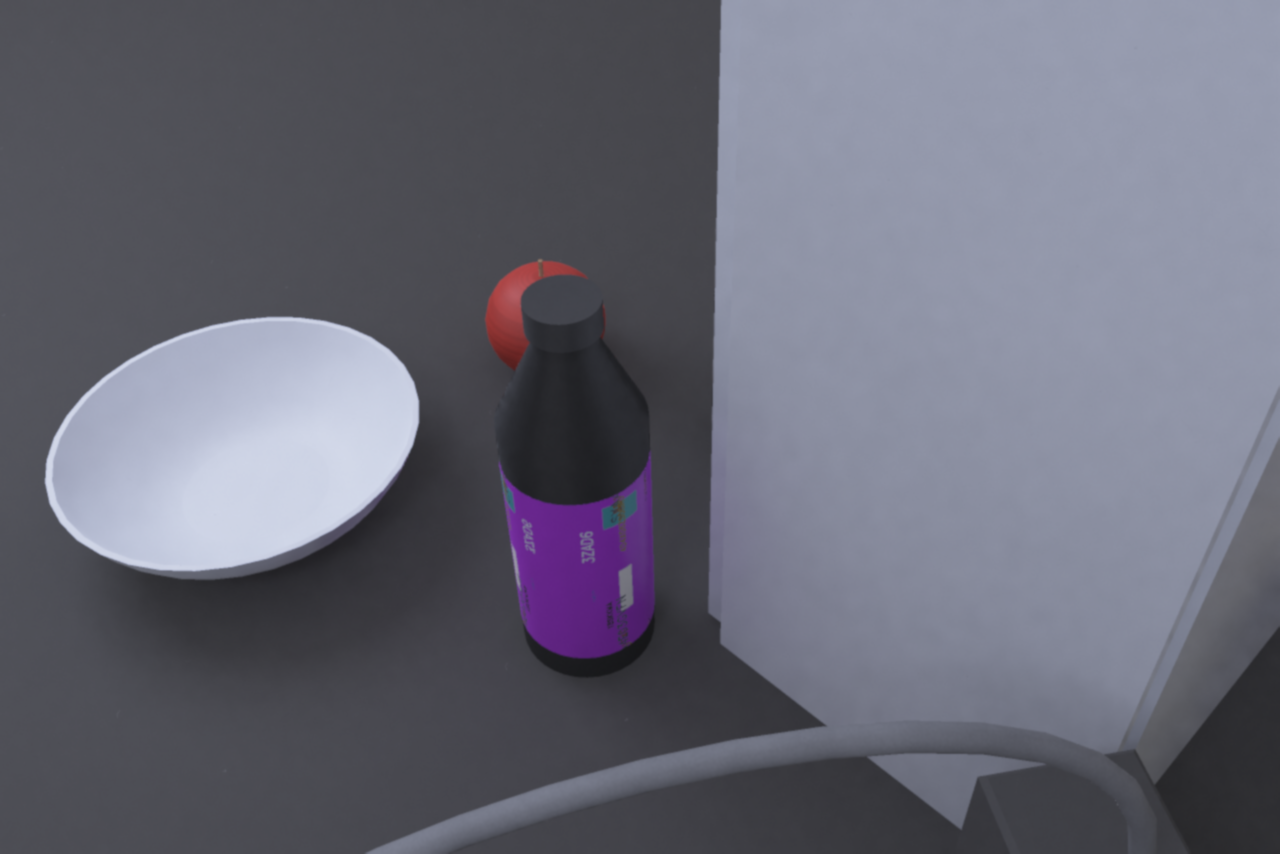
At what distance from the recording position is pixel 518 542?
1.680 ft

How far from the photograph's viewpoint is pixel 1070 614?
38.7 centimetres

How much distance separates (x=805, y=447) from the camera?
0.444 meters

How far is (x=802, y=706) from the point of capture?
0.543 m

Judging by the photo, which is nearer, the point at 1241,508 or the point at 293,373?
the point at 1241,508

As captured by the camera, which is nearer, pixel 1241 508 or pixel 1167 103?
pixel 1167 103

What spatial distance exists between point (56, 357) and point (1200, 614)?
0.639m

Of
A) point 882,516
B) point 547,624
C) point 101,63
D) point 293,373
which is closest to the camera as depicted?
point 882,516

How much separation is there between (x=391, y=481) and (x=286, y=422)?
0.119m

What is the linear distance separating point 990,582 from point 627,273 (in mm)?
418

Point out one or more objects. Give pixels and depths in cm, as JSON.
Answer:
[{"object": "bowl", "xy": [233, 447], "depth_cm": 66.6}]

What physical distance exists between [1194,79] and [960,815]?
1.056ft

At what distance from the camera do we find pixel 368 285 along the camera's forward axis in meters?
0.776

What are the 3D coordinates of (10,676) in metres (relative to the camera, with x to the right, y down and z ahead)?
(-0.289, 0.115, 0.565)

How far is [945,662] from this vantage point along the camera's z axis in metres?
0.449

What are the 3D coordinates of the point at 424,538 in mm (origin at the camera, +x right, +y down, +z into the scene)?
(-109, 56, 620)

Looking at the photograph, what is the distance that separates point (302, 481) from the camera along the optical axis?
0.646 metres

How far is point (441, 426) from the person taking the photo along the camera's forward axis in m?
0.680
